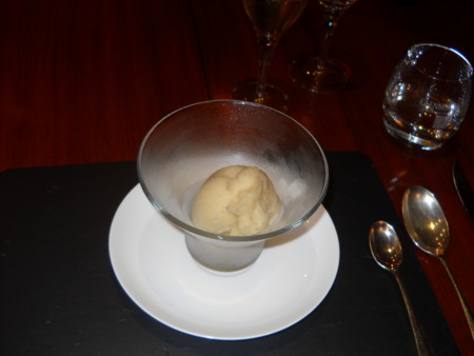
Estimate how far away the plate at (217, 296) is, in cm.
47.8
